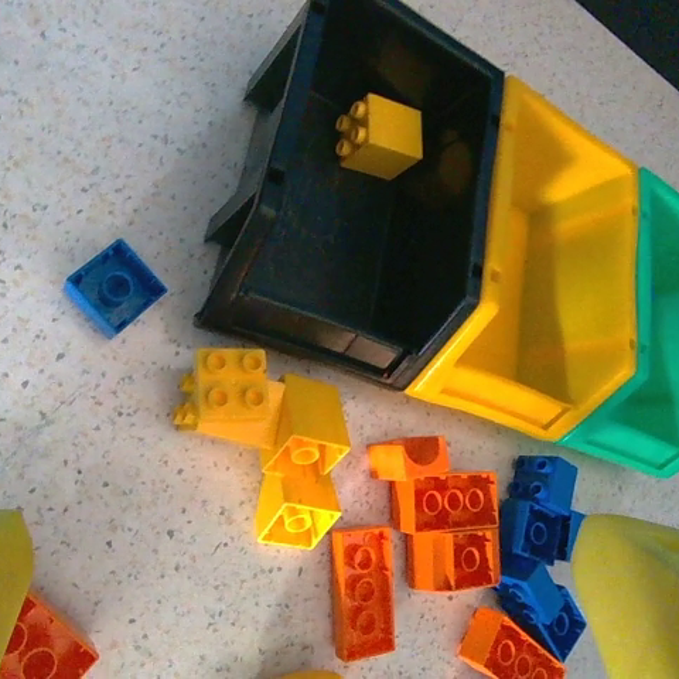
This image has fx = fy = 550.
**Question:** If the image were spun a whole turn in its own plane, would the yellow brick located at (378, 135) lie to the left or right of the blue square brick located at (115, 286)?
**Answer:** right

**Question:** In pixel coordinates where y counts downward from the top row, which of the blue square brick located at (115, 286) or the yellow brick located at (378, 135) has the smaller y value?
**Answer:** the yellow brick

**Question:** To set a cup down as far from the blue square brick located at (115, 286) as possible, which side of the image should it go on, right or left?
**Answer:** right

